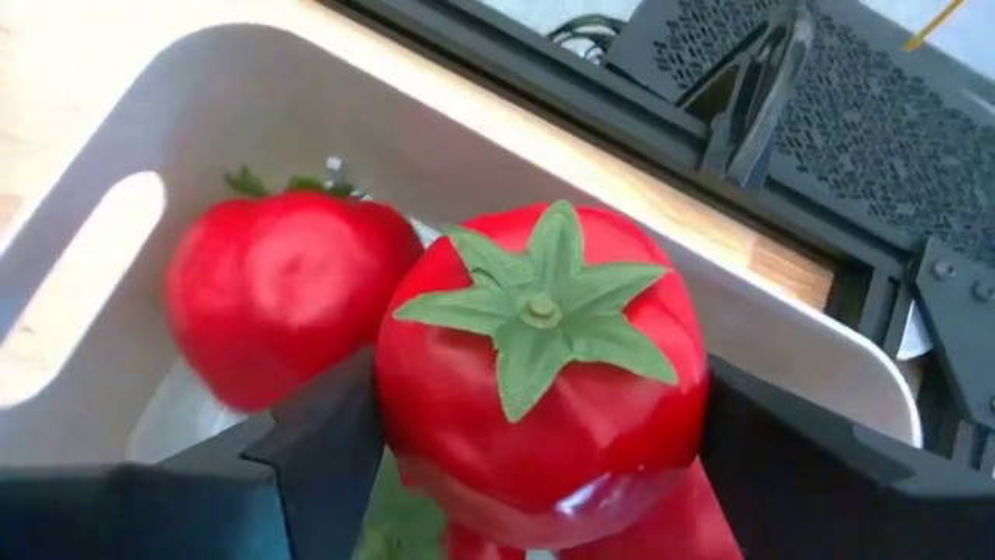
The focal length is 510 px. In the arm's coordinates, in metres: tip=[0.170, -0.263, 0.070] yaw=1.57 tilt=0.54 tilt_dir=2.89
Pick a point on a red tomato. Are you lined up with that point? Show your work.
Red tomato: pixel (535, 388)
Spot straight below the gripper: (550, 369)
Offset right in the image ≈ -0.011 m
Offset up in the image ≈ -0.003 m
Image right, in the arm's axes = (cos(yaw), sin(yaw)) = (cos(1.57), sin(1.57)) = (0.001, 1.000)
Image up, in the arm's axes = (-sin(yaw), cos(yaw)) = (-1.000, 0.001)
Move = offset right × image right + offset up × image up = -0.011 × (0.001, 1.000) + (-0.003) × (-1.000, 0.001) = (0.003, -0.011) m
New position = tip + move = (0.170, -0.263) + (0.003, -0.011) = (0.173, -0.274) m
Distance to move = √(0.003² + (-0.011)²) = 0.011 m
Lined up (within 0.02 m)? 0.011 < 0.02, so yes
